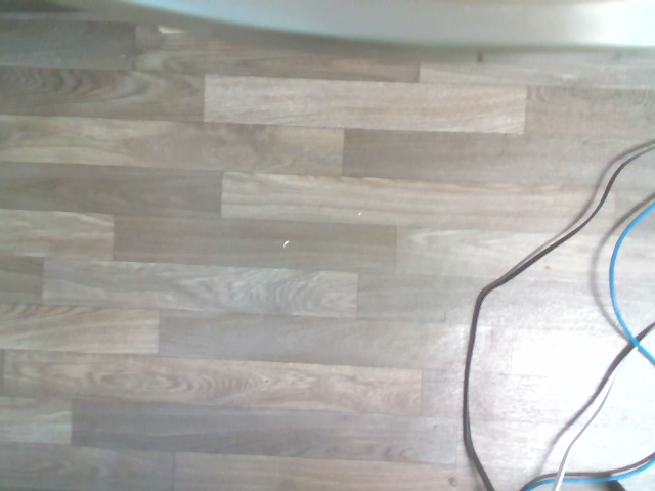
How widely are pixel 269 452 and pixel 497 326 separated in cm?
36.0

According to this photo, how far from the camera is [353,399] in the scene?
0.860 metres

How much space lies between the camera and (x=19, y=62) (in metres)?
0.868

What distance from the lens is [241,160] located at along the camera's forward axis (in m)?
0.862

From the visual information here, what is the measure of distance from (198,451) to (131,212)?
0.346 metres

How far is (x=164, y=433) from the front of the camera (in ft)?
2.858

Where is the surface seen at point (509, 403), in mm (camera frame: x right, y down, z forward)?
(245, 221, 852)

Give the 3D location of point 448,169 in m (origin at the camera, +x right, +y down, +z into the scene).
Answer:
(0.164, -0.100, 0.854)

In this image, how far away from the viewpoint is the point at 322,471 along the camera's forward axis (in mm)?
864

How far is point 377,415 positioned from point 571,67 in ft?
1.785

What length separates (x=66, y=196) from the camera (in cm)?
87.0

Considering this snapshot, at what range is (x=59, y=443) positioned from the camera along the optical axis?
34.54 inches

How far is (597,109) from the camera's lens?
84.6cm

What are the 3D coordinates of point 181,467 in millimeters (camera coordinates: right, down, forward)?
(-206, 315, 872)

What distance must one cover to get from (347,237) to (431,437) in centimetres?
29.8

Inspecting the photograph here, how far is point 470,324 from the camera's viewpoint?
853 mm

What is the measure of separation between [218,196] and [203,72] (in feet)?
0.568

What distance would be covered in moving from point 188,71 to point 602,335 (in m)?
0.670
